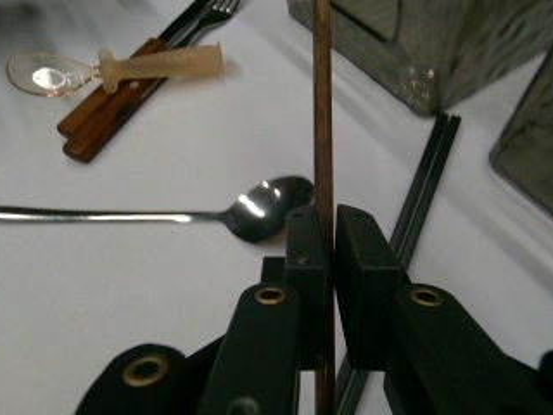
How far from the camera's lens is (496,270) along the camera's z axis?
16.1 cm

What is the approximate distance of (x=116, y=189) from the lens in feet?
0.706

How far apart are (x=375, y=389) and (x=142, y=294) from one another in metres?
0.111

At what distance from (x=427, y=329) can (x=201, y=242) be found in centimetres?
14.4

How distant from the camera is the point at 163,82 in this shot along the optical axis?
25.9cm

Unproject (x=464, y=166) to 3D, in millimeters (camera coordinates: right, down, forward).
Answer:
(98, -21, 193)

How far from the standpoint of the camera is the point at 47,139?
246mm

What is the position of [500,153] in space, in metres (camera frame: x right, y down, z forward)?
(0.110, -0.027, 0.181)

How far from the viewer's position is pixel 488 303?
0.507ft

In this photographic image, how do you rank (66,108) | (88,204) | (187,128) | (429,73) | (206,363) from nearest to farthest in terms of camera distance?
(206,363), (429,73), (88,204), (187,128), (66,108)

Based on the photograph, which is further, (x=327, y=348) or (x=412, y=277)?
(x=412, y=277)

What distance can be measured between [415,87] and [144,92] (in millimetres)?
169

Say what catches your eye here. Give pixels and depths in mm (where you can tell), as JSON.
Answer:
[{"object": "thin brown chopstick", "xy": [320, 104]}, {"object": "black chopsticks", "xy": [427, 185], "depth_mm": 187}]

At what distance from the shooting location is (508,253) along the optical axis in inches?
6.49

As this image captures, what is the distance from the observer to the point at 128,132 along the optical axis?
0.784 feet

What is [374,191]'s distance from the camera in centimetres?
19.2

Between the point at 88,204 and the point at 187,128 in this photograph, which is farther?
the point at 187,128

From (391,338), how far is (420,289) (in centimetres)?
1.1
